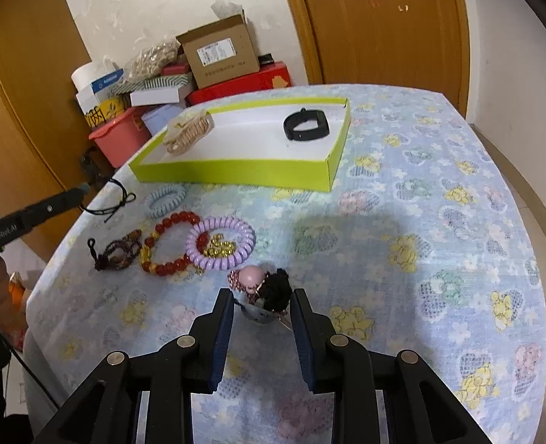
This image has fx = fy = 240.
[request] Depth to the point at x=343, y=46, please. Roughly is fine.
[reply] Roughly 0.76 meters.
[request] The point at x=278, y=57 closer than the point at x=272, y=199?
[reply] no
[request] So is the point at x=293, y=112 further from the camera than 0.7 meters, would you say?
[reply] no
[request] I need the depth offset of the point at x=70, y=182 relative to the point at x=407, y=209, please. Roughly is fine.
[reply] 0.48 meters, approximately.
